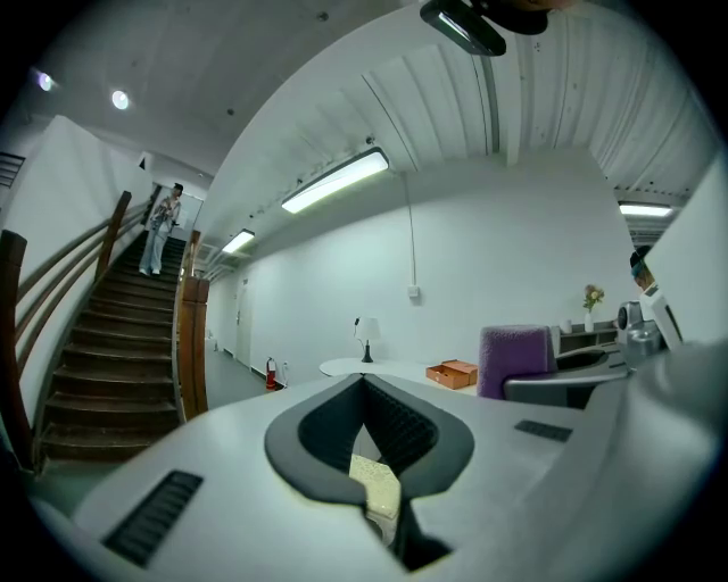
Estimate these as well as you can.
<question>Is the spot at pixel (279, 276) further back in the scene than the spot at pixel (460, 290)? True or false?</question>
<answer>True.</answer>
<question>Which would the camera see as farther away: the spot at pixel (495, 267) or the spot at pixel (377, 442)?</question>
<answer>The spot at pixel (495, 267), I'd say.</answer>
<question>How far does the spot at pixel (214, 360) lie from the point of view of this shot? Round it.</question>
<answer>2.9m or so.</answer>
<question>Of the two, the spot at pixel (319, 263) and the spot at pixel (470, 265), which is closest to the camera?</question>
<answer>Looks like the spot at pixel (470, 265).</answer>
